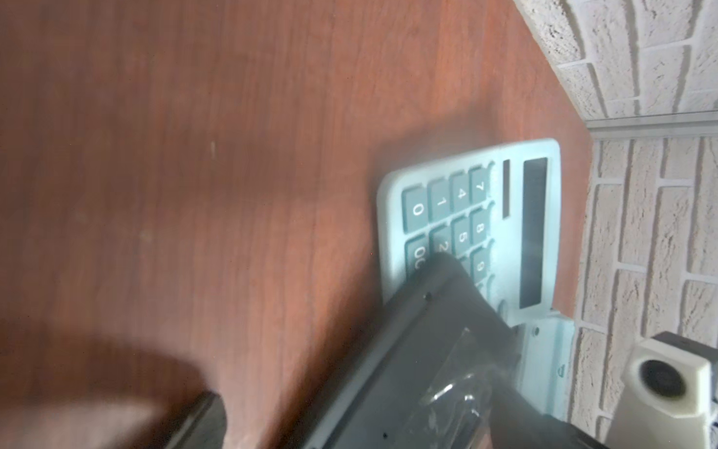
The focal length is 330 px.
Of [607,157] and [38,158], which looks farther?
[607,157]

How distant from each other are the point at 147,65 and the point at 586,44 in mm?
433

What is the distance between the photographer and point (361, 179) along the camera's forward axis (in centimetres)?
14.5

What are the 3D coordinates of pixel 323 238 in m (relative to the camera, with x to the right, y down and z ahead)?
(-0.014, 0.005, 0.133)

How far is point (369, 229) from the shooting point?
0.503ft

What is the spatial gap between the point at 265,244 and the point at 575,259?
0.623m

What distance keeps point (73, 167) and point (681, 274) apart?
2.603 feet

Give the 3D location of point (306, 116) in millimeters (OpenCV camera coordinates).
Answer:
(-19, -37, 120)

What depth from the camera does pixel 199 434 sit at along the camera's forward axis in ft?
0.262

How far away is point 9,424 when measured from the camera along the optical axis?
0.236 feet

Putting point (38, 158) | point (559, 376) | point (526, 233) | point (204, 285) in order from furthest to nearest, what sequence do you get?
point (559, 376)
point (526, 233)
point (204, 285)
point (38, 158)

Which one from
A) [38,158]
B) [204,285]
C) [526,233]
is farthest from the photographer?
[526,233]

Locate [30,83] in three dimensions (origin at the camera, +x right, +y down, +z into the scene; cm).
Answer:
(-6.9, -2.8, 6.8)

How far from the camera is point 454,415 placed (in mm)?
144

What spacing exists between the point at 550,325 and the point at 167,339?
1.268ft

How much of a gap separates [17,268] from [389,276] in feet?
0.392

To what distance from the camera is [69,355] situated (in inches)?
3.07

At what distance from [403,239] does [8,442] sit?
0.425 ft

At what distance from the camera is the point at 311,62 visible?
11.9 centimetres

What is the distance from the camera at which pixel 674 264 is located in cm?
56.9

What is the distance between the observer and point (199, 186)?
0.312 feet

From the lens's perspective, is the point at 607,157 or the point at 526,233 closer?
the point at 526,233

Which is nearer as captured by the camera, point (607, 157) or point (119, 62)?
point (119, 62)
